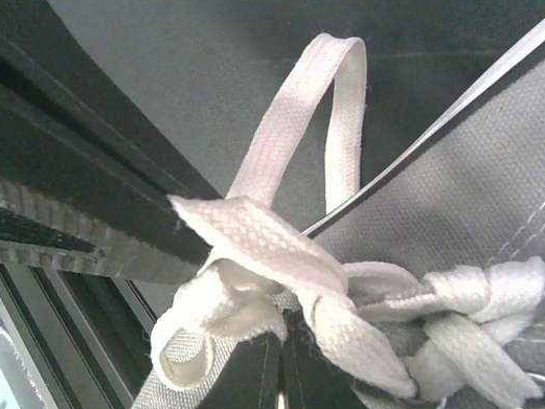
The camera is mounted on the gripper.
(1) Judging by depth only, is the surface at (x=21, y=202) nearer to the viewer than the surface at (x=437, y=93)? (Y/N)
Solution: Y.
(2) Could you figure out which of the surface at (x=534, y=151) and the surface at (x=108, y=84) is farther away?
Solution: The surface at (x=534, y=151).
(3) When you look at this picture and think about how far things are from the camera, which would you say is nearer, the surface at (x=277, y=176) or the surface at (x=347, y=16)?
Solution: The surface at (x=277, y=176).
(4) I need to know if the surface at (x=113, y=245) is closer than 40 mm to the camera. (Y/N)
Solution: N.
